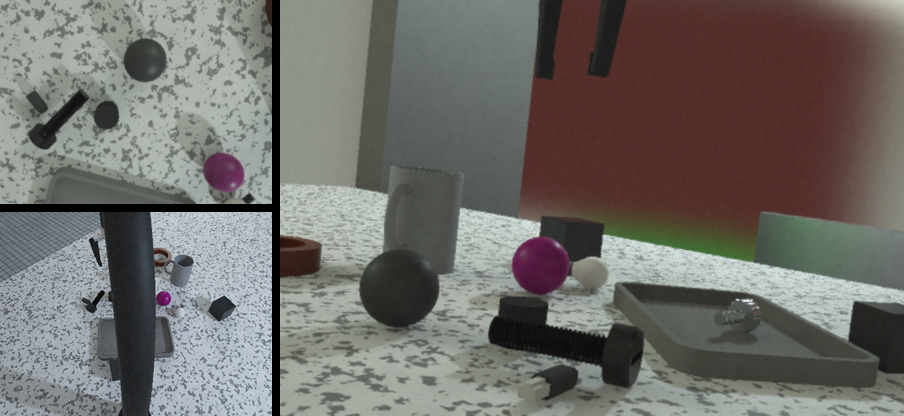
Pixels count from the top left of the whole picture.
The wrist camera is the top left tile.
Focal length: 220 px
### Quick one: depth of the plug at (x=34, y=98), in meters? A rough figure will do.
0.31

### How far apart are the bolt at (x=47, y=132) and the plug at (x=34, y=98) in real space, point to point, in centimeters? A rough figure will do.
5

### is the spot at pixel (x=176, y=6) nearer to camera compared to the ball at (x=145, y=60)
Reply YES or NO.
NO.

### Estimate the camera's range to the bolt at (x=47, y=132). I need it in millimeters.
304

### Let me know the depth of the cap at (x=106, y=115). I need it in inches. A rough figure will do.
12

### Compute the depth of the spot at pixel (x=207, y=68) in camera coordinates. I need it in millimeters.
334

